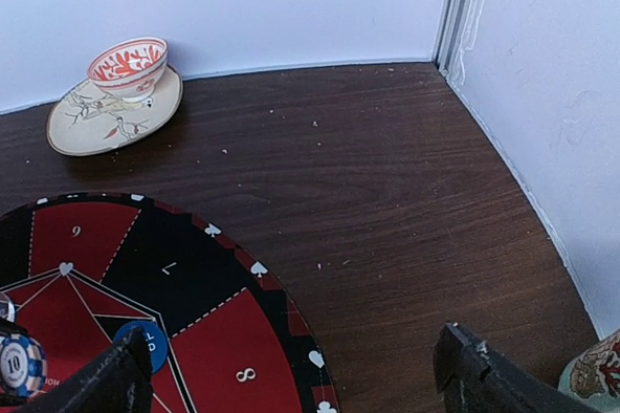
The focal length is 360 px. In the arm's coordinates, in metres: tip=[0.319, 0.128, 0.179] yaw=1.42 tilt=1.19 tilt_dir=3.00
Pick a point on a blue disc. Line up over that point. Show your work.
Blue disc: at (157, 344)
Going straight down, the gripper lands at: (303, 407)
Offset right in the image ≈ -0.112 m
Offset up in the image ≈ 0.044 m
Image right, in the arm's axes = (cos(yaw), sin(yaw)) = (cos(1.42), sin(1.42)) = (0.150, 0.989)
Image up, in the arm's axes = (-sin(yaw), cos(yaw)) = (-0.989, 0.150)
Move = offset right · image right + offset up · image up = -0.112 · (0.150, 0.989) + 0.044 · (-0.989, 0.150) = (-0.060, -0.104) m
Target = tip + move = (0.319, 0.128) + (-0.060, -0.104) = (0.259, 0.024) m
Length of the move = √((-0.060)² + (-0.104)²) = 0.120 m
Lined up before moving (within 0.02 m)? 0.120 ≥ 0.02, so no
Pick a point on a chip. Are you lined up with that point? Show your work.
Chip: at (20, 356)
Going straight down, the gripper lands at: (303, 407)
Offset right in the image ≈ -0.161 m
Offset up in the image ≈ -0.003 m
Image right, in the arm's axes = (cos(yaw), sin(yaw)) = (cos(1.42), sin(1.42)) = (0.150, 0.989)
Image up, in the arm's axes = (-sin(yaw), cos(yaw)) = (-0.989, 0.150)
Move = offset right · image right + offset up · image up = -0.161 · (0.150, 0.989) + (-0.003) · (-0.989, 0.150) = (-0.021, -0.160) m
Target = tip + move = (0.319, 0.128) + (-0.021, -0.160) = (0.298, -0.032) m
Length of the move = √((-0.021)² + (-0.160)²) = 0.161 m
Lined up (within 0.02 m)? 0.161 ≥ 0.02, so no
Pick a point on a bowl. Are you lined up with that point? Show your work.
Bowl: at (123, 82)
Going straight down, the gripper lands at: (303, 407)
Offset right in the image ≈ -0.204 m
Offset up in the image ≈ 0.319 m
Image right, in the arm's axes = (cos(yaw), sin(yaw)) = (cos(1.42), sin(1.42)) = (0.150, 0.989)
Image up, in the arm's axes = (-sin(yaw), cos(yaw)) = (-0.989, 0.150)
Move = offset right · image right + offset up · image up = -0.204 · (0.150, 0.989) + 0.319 · (-0.989, 0.150) = (-0.346, -0.154) m
Target = tip + move = (0.319, 0.128) + (-0.346, -0.154) = (-0.027, -0.026) m
Length of the move = √((-0.346)² + (-0.154)²) = 0.379 m
Lined up (within 0.02 m)? 0.379 ≥ 0.02, so no
